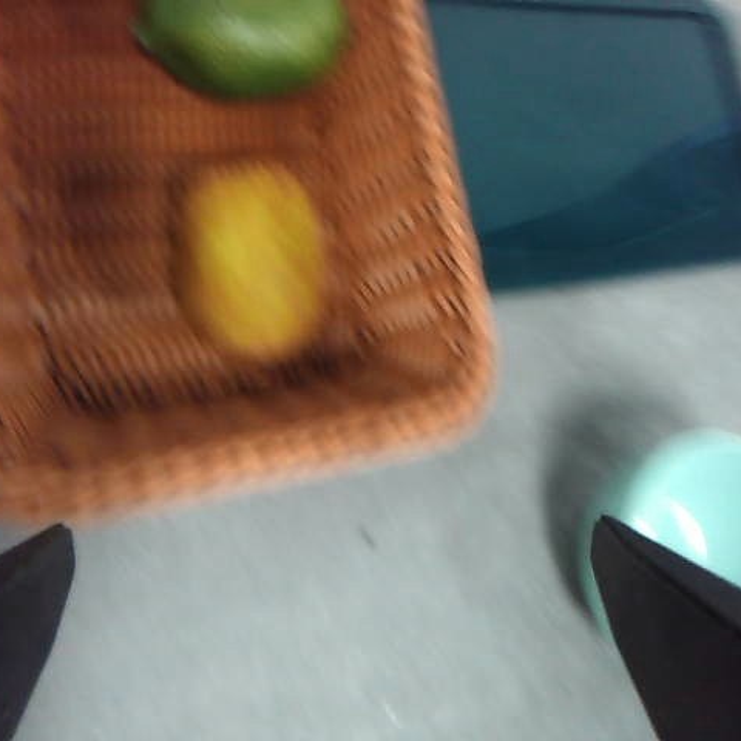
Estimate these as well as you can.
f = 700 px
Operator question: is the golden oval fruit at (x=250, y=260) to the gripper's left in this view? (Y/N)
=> Y.
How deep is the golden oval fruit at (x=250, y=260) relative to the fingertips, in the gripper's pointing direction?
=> For the fingertips to be even with the golden oval fruit at (x=250, y=260), the arm must advance 0.144 m.
